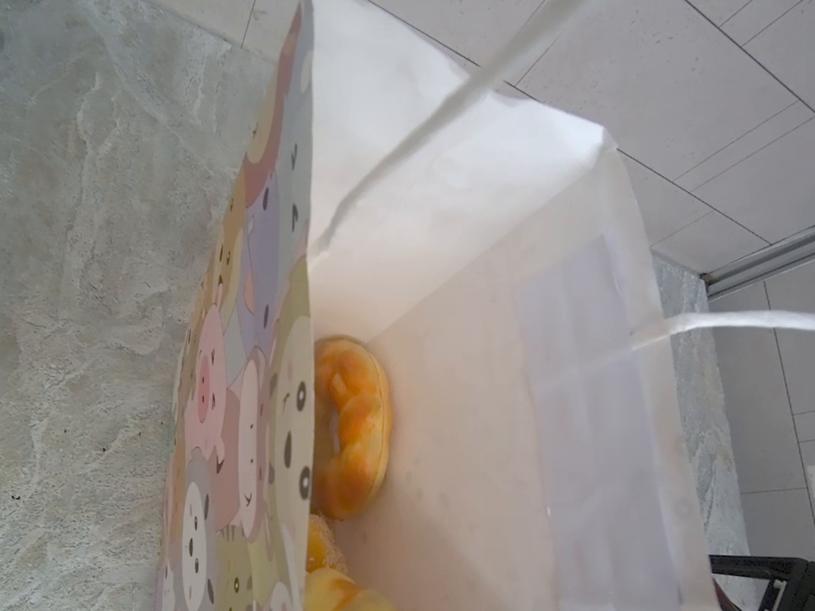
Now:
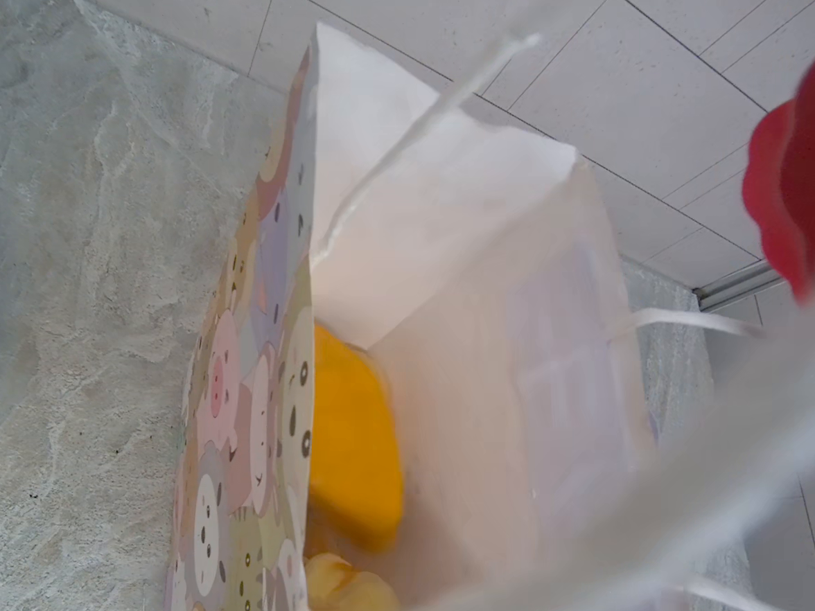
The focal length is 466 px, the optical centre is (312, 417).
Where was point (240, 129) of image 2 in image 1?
[233, 105]
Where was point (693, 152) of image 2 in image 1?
[708, 131]
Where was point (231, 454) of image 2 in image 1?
[219, 465]
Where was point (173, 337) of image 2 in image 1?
[163, 328]
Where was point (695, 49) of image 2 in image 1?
[716, 20]
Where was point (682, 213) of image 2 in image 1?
[693, 196]
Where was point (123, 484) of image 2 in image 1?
[111, 484]
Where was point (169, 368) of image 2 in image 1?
[159, 360]
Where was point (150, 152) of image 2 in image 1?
[137, 129]
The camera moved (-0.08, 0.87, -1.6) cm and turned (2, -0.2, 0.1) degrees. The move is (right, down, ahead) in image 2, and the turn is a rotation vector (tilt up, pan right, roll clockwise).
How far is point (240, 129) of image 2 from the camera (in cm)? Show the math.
Match in image 1: (233, 105)
Lens distortion: small, but non-square pixels can throw off triangulation
Estimated depth ~ 44.4 cm
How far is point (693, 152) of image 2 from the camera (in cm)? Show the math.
Match in image 1: (708, 131)
Lens distortion: small, but non-square pixels can throw off triangulation
Estimated depth ~ 56.5 cm
